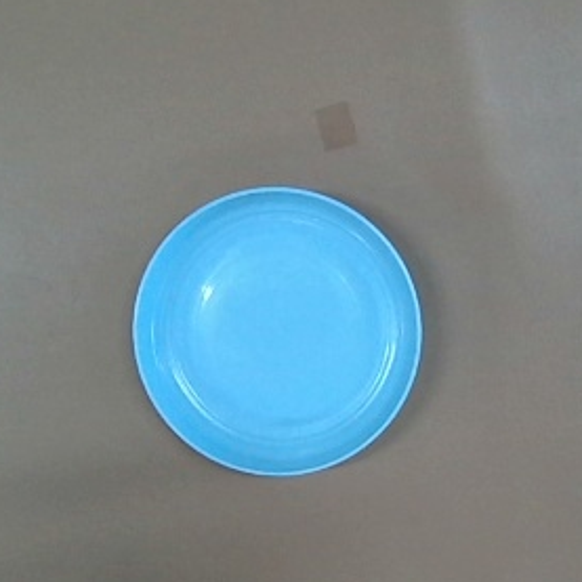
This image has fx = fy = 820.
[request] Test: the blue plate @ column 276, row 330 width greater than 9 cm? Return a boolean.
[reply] true
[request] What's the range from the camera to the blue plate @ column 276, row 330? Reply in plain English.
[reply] 57.1 cm, roughly.
